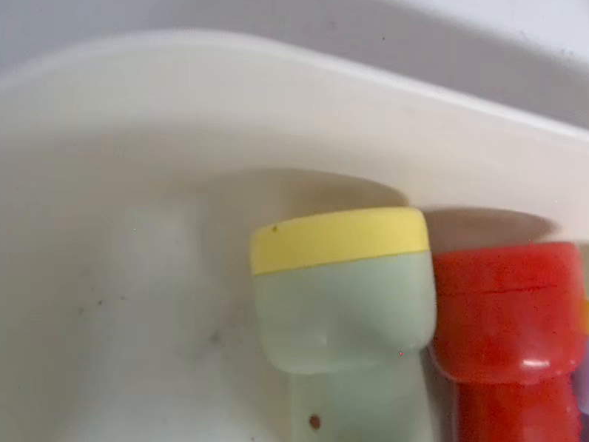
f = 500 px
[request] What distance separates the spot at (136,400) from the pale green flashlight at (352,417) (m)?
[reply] About 0.060 meters apart.
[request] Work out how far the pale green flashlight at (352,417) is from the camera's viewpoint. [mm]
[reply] It's 111 millimeters away.
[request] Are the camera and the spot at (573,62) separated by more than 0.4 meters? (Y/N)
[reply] N
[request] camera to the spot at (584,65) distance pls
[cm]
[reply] Roughly 18.4 centimeters.
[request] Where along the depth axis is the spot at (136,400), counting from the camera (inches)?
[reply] Roughly 5.5 inches from the viewpoint.
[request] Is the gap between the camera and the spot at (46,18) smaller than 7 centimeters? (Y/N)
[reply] N
